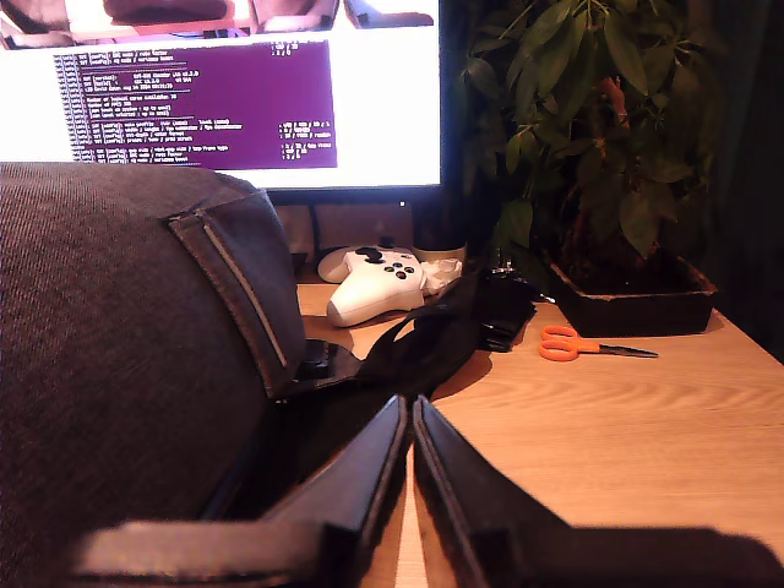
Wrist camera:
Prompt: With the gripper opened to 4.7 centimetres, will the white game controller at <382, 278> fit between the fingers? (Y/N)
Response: N

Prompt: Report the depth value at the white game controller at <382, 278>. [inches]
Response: Somewhere near 21.8 inches.

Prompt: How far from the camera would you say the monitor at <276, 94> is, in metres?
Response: Around 0.543 metres.

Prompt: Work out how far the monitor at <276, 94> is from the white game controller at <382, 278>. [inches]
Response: It comes to 8.2 inches.

